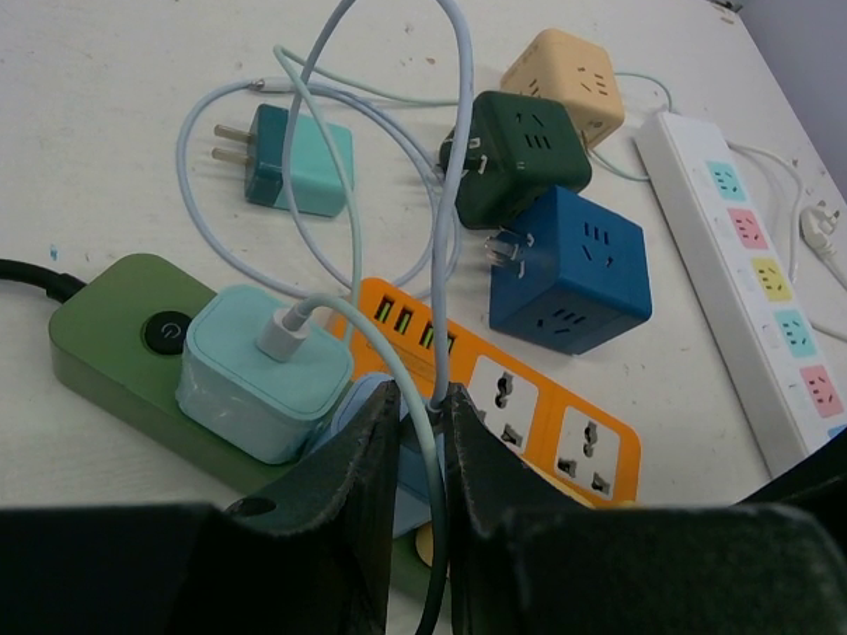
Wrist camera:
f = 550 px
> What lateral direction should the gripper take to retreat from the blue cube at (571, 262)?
left
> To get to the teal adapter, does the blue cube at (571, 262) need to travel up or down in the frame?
down
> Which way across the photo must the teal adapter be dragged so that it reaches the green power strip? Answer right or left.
left
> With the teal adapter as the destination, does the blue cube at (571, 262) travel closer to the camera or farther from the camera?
closer
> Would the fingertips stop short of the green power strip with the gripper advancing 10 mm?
yep
